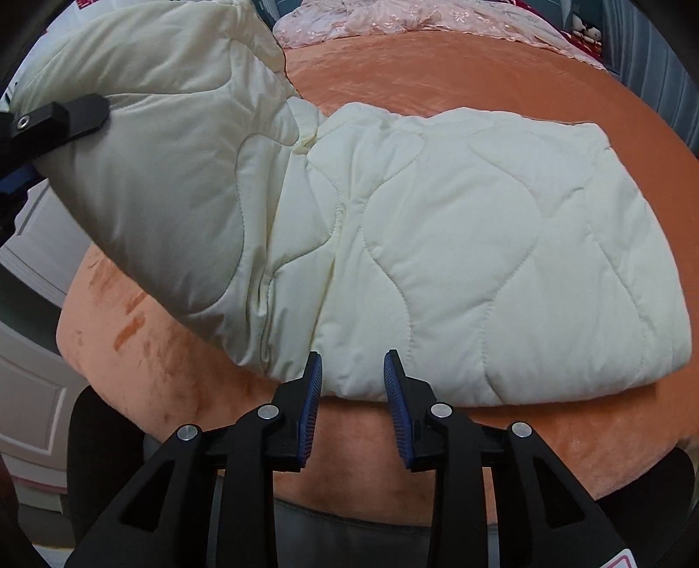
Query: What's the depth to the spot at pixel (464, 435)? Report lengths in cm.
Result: 6.3 centimetres
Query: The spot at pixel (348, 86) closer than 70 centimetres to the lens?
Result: Yes
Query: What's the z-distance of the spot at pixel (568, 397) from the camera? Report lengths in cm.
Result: 9.5 centimetres
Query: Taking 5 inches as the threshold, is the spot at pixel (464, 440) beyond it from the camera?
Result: No
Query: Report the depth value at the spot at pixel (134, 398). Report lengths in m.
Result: 0.184 metres
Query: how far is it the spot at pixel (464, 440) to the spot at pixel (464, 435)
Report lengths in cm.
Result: 0.2 centimetres
